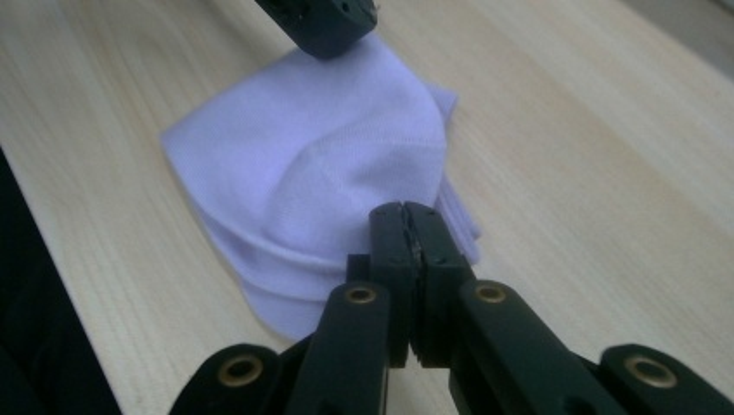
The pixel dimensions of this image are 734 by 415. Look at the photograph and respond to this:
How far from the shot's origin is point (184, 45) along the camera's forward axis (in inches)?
6.24

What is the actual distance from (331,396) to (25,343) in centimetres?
25.0

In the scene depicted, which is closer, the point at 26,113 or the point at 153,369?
the point at 153,369

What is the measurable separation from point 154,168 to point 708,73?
22.1 centimetres

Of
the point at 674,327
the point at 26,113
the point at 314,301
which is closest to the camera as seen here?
the point at 314,301

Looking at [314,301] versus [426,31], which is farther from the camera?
[426,31]

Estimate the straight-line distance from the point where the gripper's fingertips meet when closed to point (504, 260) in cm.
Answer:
4.2

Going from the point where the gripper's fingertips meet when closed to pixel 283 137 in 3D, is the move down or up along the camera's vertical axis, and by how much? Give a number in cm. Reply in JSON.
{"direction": "up", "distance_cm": 2.7}

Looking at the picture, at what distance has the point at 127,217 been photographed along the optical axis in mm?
133

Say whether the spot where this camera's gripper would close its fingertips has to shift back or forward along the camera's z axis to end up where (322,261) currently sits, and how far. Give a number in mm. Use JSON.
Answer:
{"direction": "back", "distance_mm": 17}

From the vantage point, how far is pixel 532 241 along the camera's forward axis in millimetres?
129

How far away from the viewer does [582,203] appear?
0.134 meters

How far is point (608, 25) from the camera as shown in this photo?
16.1 cm

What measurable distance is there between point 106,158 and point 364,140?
10.5cm

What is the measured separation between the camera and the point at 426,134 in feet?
0.336

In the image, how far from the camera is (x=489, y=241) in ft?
0.425

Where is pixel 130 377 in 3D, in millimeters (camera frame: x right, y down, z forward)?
(-73, 53, 115)

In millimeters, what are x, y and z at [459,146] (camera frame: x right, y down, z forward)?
(35, -23, 142)

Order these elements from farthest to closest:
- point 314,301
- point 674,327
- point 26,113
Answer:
point 26,113 → point 674,327 → point 314,301

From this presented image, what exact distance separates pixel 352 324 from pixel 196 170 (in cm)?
9.2

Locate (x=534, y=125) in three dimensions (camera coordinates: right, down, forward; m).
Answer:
(0.065, -0.032, 0.145)

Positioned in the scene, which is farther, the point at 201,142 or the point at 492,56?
the point at 492,56

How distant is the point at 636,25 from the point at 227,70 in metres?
0.175

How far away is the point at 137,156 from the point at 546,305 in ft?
0.507

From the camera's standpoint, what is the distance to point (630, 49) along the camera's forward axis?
156mm

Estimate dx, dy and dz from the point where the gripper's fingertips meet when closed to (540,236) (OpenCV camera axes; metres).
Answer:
(0.052, 0.003, 0.018)

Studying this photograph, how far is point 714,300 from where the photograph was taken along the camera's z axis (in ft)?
0.402
